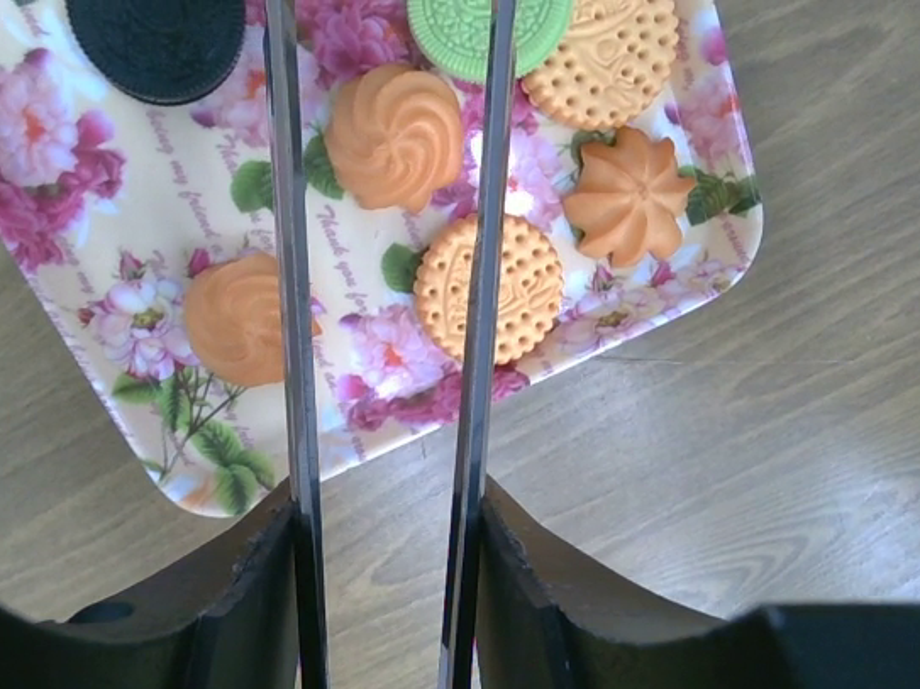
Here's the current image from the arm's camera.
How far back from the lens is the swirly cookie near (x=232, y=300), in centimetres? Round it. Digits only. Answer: 20
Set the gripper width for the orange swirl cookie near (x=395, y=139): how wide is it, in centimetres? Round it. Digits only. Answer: 4
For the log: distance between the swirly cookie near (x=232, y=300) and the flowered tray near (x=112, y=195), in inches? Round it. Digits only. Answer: 2
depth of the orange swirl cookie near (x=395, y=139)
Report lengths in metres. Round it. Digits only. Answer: 0.19
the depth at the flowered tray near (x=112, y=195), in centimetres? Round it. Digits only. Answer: 20
